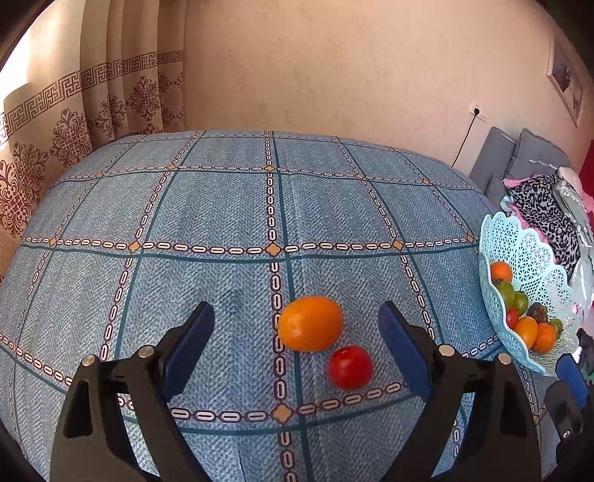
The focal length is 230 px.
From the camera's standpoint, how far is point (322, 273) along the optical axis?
0.191 meters

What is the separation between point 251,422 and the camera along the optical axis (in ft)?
0.350

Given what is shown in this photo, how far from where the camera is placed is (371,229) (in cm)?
23.2

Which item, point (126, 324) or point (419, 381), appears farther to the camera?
point (126, 324)

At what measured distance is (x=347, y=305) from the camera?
17.4cm

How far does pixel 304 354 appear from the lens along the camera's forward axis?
143 millimetres

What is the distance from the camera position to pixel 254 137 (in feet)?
1.191

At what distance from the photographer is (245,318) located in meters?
0.156

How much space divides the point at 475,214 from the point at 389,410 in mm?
329

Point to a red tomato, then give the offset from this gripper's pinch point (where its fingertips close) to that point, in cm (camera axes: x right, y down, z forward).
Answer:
(350,366), offset (3.4, 3.9, -1.0)

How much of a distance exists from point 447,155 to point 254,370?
1490 mm

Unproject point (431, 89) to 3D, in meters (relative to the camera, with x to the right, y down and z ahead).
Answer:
(0.697, -0.785, 0.804)

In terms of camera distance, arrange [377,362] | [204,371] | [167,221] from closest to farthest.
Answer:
[204,371], [377,362], [167,221]

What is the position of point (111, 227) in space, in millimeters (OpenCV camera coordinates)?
(-186, -16, 177)

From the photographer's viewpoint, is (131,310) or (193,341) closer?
(193,341)

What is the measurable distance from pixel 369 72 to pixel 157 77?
860mm

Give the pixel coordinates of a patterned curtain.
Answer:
(75, 122)

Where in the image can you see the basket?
(535, 260)

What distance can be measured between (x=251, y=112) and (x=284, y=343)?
3.376 feet

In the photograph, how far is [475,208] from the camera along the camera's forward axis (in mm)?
296
